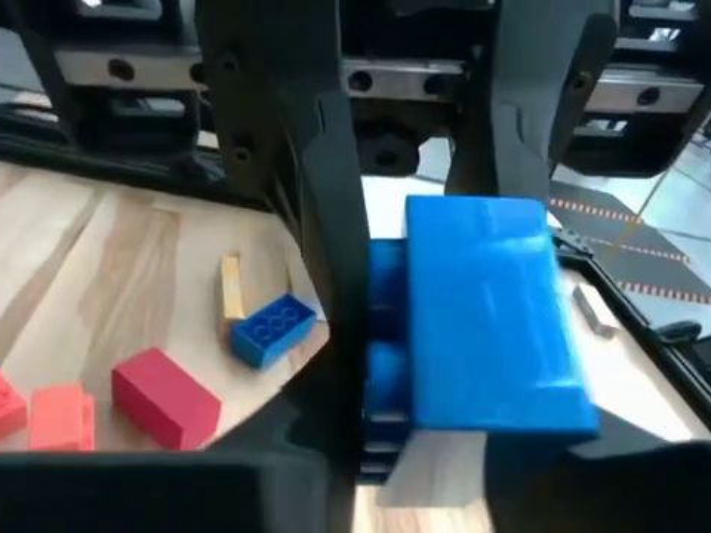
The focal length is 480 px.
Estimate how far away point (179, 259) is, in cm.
41.6
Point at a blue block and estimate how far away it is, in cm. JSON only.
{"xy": [271, 332], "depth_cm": 35.0}
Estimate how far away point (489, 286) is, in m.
0.07
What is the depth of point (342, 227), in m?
0.09
